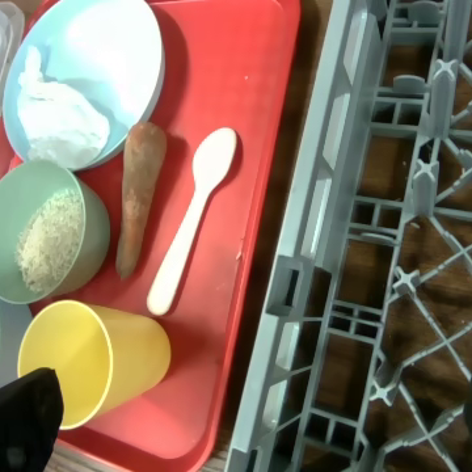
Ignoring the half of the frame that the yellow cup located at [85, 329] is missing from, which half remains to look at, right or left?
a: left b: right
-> a
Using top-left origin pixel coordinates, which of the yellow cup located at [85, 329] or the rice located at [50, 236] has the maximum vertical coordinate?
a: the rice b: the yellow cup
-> b
